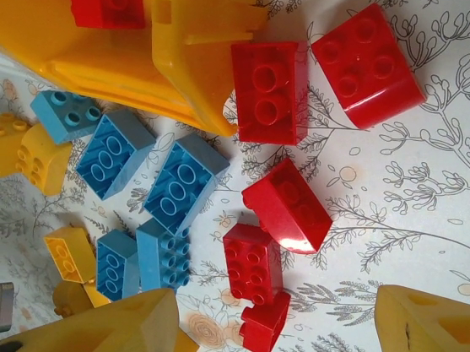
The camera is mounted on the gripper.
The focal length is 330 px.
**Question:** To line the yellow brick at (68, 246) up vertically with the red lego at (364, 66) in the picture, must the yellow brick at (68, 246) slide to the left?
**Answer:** No

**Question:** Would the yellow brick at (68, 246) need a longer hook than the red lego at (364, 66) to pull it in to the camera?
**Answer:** Yes

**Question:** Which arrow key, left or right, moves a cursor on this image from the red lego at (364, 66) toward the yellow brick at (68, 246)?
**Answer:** Left

